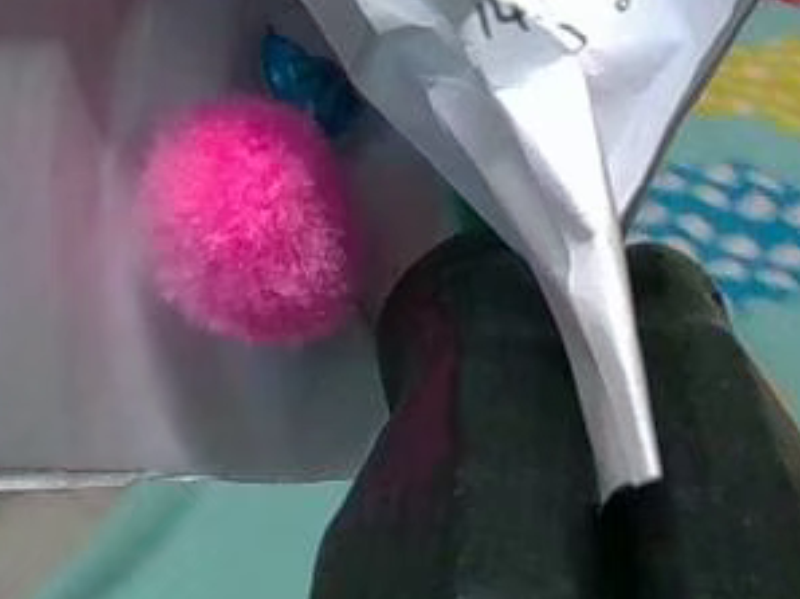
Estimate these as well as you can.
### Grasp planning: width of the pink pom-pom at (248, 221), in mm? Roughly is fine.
18 millimeters

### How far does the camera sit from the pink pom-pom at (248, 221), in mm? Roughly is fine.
96 millimeters

